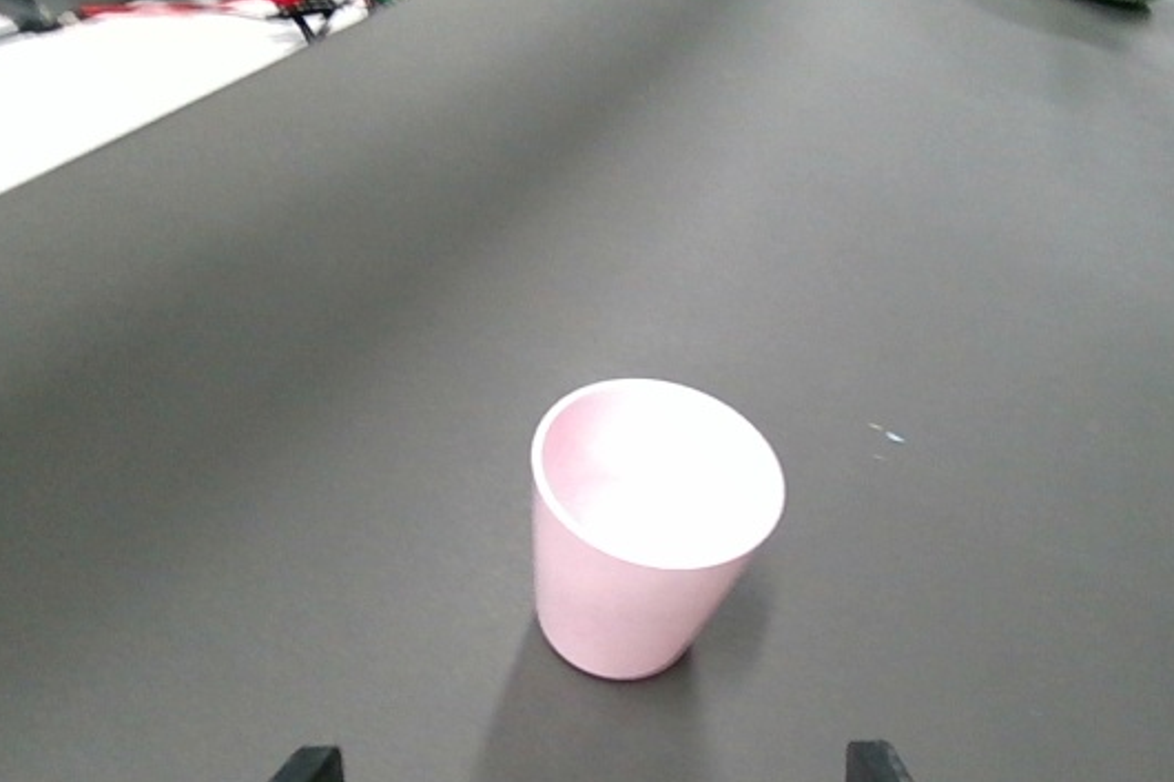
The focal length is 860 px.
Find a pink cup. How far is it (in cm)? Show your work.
Location: (658, 488)
Opposite edges: (657, 382), (657, 672)
Apparent size = 672 - 382 = 290 px
Real size ≈ 9.8 cm
Distance = focal length · real size / apparent size = 860 · 9.8 / 290 = 29.1 cm
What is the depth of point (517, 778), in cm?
26.7
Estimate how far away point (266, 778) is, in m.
0.251
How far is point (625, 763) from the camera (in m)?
0.278
